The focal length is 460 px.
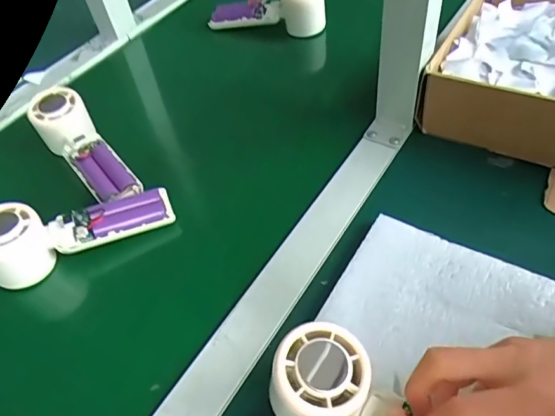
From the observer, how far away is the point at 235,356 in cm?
34.0

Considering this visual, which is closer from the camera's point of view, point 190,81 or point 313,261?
point 313,261

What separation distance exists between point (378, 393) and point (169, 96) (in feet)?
1.975

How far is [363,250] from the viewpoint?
1.241 feet

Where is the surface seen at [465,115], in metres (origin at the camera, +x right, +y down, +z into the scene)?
(0.174, -0.086, 0.427)

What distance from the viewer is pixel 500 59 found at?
431 millimetres

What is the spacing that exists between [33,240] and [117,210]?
0.073 meters

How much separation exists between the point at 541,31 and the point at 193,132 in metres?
0.524

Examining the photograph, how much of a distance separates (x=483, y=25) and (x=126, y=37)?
18.77 inches

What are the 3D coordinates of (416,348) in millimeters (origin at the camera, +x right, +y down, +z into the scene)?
(98, 99, 324)

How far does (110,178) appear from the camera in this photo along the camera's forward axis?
46.1 centimetres

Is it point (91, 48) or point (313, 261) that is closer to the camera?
point (313, 261)

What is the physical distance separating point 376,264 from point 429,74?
0.188 m

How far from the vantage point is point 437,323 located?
13.17 inches

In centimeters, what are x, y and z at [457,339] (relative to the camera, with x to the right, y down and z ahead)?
(12.7, 9.3, 32.7)

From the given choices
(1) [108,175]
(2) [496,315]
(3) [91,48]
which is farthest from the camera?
(3) [91,48]

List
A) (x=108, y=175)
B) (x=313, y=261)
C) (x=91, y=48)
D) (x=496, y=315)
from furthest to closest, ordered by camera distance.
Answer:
(x=91, y=48) > (x=108, y=175) > (x=313, y=261) > (x=496, y=315)

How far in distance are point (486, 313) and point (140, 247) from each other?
1.004ft

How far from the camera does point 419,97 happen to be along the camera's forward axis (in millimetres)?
444

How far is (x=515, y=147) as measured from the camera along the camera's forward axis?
16.81 inches

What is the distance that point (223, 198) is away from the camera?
2.752 ft

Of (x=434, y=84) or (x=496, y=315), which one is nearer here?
(x=496, y=315)

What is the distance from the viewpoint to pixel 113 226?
1.362 feet
